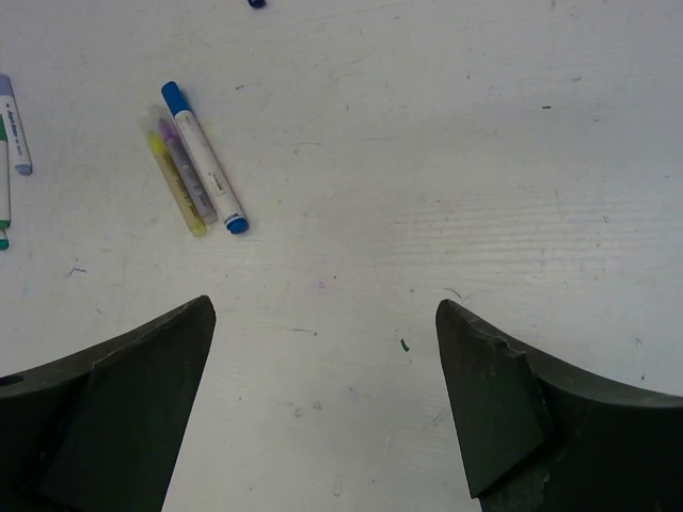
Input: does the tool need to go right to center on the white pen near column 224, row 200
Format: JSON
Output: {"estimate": false}
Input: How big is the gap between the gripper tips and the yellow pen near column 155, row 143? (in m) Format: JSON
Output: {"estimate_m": 0.273}
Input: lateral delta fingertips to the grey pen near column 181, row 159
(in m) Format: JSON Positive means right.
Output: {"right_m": -0.122}
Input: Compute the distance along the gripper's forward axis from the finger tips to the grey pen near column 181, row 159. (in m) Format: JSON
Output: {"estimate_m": 0.190}
